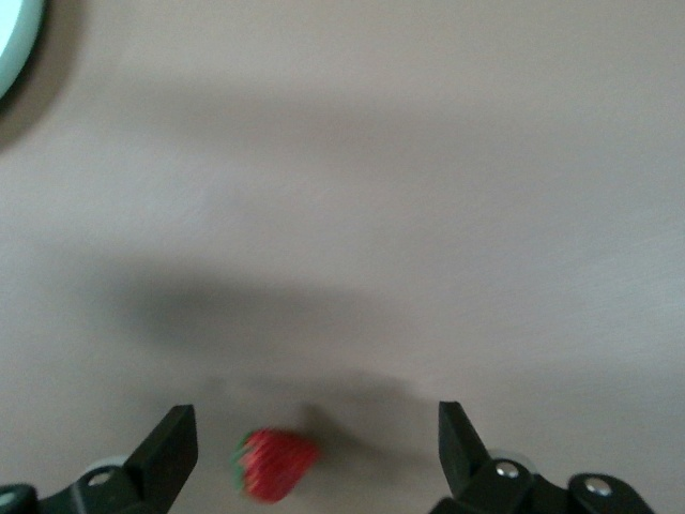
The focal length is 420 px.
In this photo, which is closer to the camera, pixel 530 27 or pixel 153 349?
pixel 530 27

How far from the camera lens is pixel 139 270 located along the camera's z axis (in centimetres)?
23.3

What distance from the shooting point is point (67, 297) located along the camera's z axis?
0.792 ft

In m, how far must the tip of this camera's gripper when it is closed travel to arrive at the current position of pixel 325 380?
0.039

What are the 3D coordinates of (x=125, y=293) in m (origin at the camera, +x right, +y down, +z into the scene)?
(-0.124, 0.020, 0.233)

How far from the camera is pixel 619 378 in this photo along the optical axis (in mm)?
176

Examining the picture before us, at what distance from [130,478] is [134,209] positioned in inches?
6.57

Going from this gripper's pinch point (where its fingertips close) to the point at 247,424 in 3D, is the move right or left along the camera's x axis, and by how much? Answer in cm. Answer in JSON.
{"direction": "left", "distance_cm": 3.9}

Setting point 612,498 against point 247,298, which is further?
point 247,298

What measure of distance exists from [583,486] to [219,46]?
10.11 inches

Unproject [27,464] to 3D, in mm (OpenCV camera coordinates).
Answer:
(-182, 118, 235)

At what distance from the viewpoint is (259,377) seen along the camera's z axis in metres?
0.211

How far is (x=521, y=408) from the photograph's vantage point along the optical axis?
183 mm

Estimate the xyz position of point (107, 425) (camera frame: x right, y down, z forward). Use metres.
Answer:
(-0.131, 0.092, 0.227)

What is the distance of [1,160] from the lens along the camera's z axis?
26.2cm

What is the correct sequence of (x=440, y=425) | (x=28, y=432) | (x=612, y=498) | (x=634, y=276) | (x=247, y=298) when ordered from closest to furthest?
1. (x=612, y=498)
2. (x=440, y=425)
3. (x=634, y=276)
4. (x=247, y=298)
5. (x=28, y=432)

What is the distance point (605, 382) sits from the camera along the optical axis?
177 millimetres

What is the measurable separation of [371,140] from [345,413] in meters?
0.136

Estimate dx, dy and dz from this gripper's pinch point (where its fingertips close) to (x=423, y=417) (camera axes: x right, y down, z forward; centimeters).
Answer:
(4.7, 1.4, 2.8)

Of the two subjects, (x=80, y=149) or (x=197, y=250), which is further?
(x=80, y=149)

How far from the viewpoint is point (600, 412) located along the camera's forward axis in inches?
6.94

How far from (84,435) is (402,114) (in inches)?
9.70

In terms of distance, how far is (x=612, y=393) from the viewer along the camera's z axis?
0.578ft

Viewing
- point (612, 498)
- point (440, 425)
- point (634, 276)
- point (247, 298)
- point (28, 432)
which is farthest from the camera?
point (28, 432)

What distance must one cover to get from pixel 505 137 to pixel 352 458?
0.169 meters

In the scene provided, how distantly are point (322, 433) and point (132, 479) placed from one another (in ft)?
0.345

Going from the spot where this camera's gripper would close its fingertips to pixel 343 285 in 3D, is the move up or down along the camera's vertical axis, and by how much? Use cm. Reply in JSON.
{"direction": "up", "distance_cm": 4.6}
